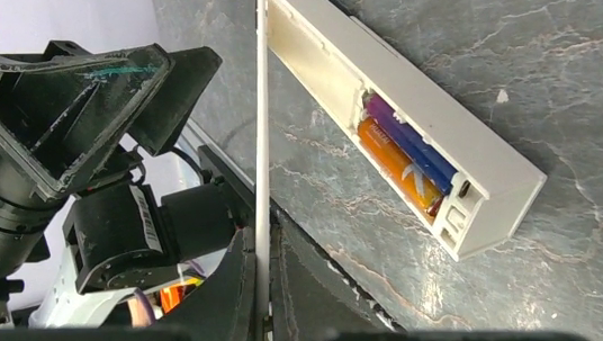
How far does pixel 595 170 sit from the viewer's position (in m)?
0.124

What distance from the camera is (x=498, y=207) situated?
0.443 ft

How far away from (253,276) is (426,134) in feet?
0.226

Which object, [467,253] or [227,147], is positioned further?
[227,147]

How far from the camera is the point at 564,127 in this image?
0.129 meters

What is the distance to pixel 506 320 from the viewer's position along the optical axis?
0.548ft

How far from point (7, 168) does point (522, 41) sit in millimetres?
261

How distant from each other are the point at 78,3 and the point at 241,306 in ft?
2.053

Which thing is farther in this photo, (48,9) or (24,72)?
(48,9)

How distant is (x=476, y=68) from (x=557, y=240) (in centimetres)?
5.5

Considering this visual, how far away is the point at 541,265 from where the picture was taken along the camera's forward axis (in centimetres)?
14.8

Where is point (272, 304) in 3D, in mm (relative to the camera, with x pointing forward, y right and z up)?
(87, -5, -24)

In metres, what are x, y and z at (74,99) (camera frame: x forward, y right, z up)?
(0.231, -0.111, 0.035)

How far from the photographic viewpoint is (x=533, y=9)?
0.420ft

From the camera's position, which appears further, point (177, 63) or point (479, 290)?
point (177, 63)

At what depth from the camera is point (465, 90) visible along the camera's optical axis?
0.157m

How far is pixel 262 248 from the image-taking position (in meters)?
0.123

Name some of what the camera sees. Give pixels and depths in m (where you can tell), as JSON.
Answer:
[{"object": "thin white cover plate", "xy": [259, 115]}, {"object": "dark blue battery", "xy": [421, 153], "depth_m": 0.149}, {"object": "orange-red battery", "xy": [394, 165], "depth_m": 0.162}]
